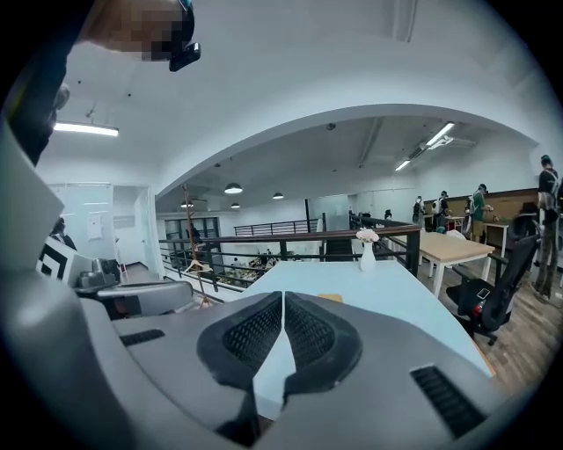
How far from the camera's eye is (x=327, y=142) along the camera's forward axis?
3768 mm

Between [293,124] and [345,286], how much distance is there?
152.9cm

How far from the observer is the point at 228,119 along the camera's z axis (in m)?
1.48

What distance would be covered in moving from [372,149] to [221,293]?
6.02 metres

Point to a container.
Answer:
(332, 298)

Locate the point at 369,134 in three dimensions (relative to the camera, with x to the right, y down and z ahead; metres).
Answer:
(2.565, -2.686, 3.065)

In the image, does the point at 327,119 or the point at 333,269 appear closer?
the point at 333,269

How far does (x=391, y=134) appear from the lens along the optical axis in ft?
9.33

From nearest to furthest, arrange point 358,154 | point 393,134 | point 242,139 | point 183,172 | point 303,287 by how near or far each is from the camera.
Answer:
point 303,287 → point 242,139 → point 183,172 → point 393,134 → point 358,154

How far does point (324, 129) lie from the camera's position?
3125mm

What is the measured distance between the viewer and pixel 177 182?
7.352 ft

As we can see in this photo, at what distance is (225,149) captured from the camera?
1540 millimetres

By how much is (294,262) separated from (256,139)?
144.9cm

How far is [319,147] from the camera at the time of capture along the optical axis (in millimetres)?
4028

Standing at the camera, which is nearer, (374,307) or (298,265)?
(374,307)

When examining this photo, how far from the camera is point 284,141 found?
3617 mm

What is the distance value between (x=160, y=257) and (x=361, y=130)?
6.34m

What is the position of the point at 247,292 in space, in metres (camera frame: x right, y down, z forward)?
(-0.206, 0.389, 0.718)
